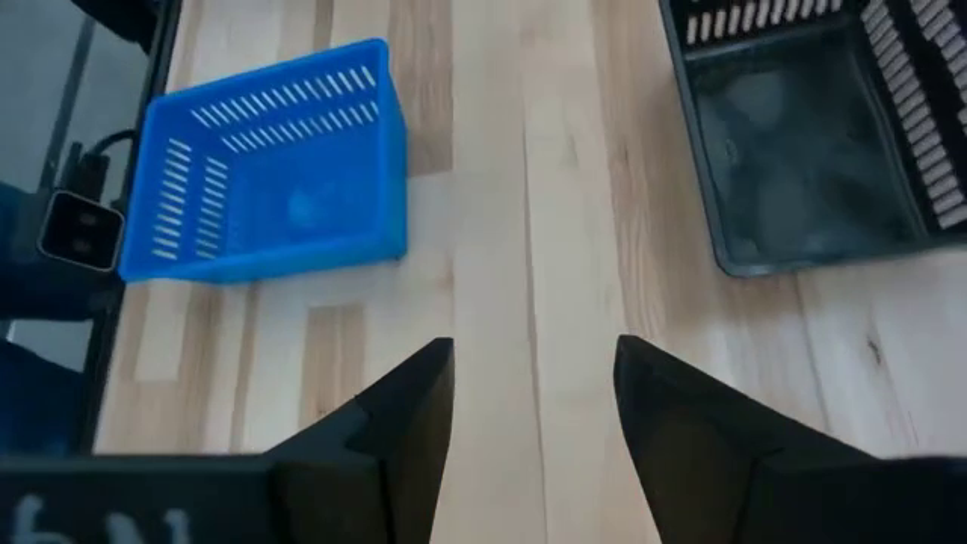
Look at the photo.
- What lateral direction should the gripper take to approach the black basket located at (x=824, y=80)?
= right
- right or left: gripper position relative to the blue basket located at (x=269, y=197) in the photo?
= right
- If the gripper moves 67 mm forward, will its fingertips overshoot the black basket located at (x=824, y=80)? (yes/no)
= no
- can you tell me if the blue basket located at (x=269, y=197) is down or up from the black basket located at (x=824, y=80) in the picture?
= down
- Does 400 mm of forward motion undershoot the blue basket located at (x=269, y=197), in terms of where the gripper's fingertips end up? (yes/no)
= no
